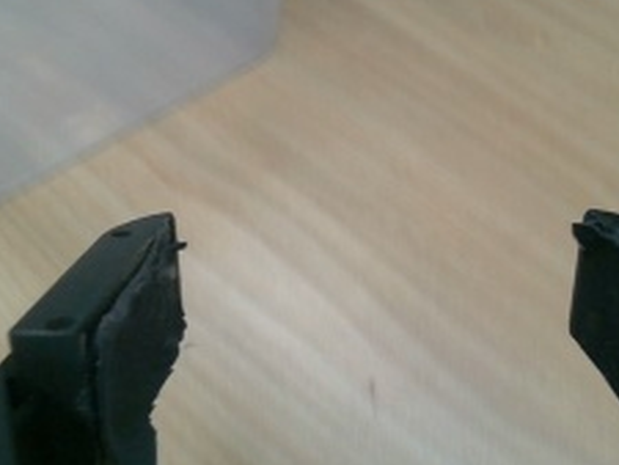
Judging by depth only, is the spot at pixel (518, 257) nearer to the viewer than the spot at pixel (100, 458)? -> no
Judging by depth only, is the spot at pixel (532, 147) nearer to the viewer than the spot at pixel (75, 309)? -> no
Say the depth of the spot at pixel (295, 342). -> 18.2 centimeters
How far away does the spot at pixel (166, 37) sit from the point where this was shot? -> 20.5 centimeters
